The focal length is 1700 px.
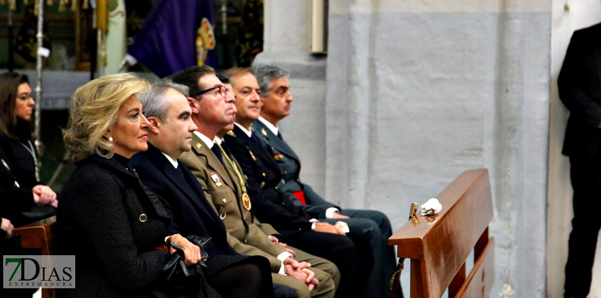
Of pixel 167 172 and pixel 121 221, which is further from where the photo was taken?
pixel 167 172

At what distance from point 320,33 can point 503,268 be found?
2085 mm

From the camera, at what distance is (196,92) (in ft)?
25.1

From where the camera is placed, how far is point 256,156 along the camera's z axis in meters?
8.60

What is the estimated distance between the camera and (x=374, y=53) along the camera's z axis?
11203 millimetres

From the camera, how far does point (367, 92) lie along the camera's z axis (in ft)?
37.0

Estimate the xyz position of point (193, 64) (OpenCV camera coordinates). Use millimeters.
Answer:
(-865, -681, 13789)

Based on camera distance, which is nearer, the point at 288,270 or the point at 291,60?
the point at 288,270

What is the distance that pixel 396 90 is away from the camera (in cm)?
1110

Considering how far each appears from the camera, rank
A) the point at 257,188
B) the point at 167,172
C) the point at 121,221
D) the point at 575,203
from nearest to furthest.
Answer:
the point at 121,221 < the point at 167,172 < the point at 257,188 < the point at 575,203

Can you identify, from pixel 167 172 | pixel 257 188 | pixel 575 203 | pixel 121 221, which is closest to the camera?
pixel 121 221

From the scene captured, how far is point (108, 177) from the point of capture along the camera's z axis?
5418 mm

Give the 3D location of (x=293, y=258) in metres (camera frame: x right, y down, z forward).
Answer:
(-0.03, 0.49, 7.62)

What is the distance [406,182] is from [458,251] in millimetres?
4395

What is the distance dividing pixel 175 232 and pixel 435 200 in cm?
106

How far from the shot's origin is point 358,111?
11234 mm

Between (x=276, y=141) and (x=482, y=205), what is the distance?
1.33 meters

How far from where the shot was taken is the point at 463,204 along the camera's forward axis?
721cm

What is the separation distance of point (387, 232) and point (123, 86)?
3729 millimetres

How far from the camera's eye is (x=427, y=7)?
10906 mm

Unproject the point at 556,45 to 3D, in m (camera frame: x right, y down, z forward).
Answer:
(1.61, -0.65, 10.71)

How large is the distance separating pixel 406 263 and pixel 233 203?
3.31 meters

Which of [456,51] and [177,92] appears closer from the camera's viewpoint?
[177,92]
